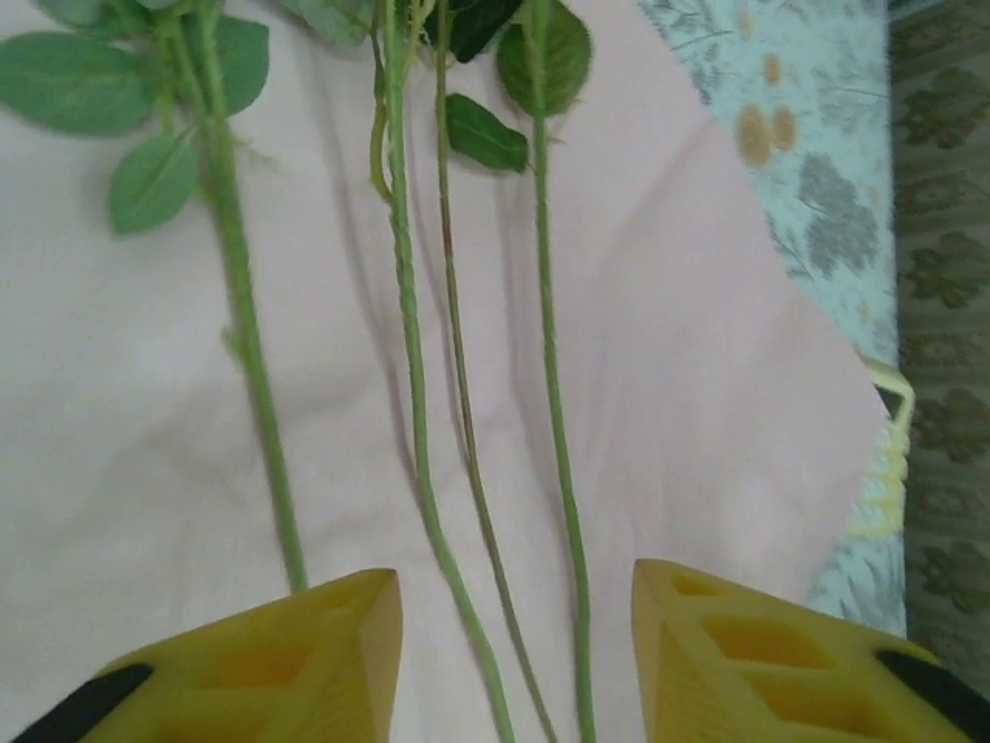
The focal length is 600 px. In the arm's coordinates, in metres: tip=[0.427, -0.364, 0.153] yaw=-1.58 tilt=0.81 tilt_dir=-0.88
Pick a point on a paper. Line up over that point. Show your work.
Paper: at (723, 410)
Going straight down, the gripper lands at: (259, 490)
Gap right in the image ≈ 0.263 m
Gap up in the image ≈ 0.019 m
Image right, in the arm's axes = (cos(yaw), sin(yaw)) = (cos(-1.58), sin(-1.58)) = (-0.009, -1.000)
Image up, in the arm's axes = (-sin(yaw), cos(yaw)) = (1.000, -0.009)
Move = gap right × image right + gap up × image up = 0.263 × (-0.009, -1.000) + 0.019 × (1.000, -0.009) = (0.017, -0.263) m
Target = tip + move = (0.427, -0.364) + (0.017, -0.263) = (0.444, -0.627) m
Length of the move = √(0.017² + (-0.263)²) = 0.264 m
Lined up to begin with (within 0.02 m)? 0.264 ≥ 0.02, so no
